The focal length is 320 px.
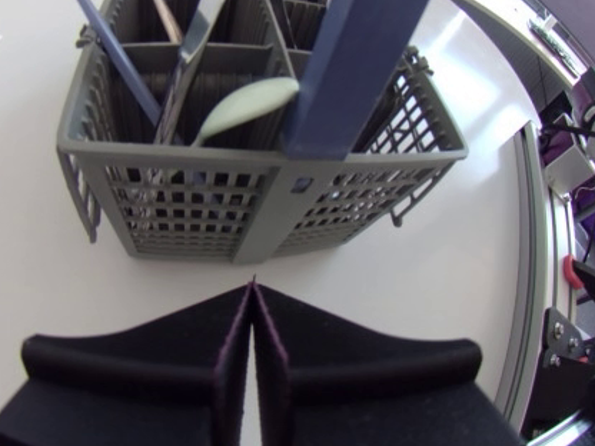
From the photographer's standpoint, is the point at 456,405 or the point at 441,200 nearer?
the point at 456,405

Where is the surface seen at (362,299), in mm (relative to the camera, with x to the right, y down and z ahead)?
(44, 51, 211)

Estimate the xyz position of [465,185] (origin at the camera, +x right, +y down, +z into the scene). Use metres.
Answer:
(0.171, -0.035, 0.296)

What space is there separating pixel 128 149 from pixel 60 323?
129 millimetres

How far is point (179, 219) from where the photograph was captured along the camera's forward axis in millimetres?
136

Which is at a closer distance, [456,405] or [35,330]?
[456,405]

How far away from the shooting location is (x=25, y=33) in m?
0.209

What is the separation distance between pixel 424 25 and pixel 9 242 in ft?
1.995

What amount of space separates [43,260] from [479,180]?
1.275ft

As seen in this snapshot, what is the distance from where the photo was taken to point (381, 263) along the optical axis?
8.93 inches

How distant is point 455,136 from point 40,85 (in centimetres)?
31.2

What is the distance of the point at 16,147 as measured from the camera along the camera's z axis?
16.9 cm

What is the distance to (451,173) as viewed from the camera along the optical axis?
293 millimetres

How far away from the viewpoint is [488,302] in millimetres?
248

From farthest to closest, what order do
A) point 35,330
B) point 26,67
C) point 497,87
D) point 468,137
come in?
1. point 497,87
2. point 468,137
3. point 26,67
4. point 35,330

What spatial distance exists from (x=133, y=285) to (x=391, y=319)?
0.168 metres

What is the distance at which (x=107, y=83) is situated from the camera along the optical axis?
120 mm

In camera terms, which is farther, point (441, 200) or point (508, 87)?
point (508, 87)

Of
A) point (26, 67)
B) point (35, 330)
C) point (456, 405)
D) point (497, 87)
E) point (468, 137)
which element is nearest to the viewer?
point (456, 405)

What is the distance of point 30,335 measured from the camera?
0.438 feet

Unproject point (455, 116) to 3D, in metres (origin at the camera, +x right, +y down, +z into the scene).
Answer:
(0.194, -0.123, 0.343)

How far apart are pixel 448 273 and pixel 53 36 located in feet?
1.421

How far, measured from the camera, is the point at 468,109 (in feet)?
1.189
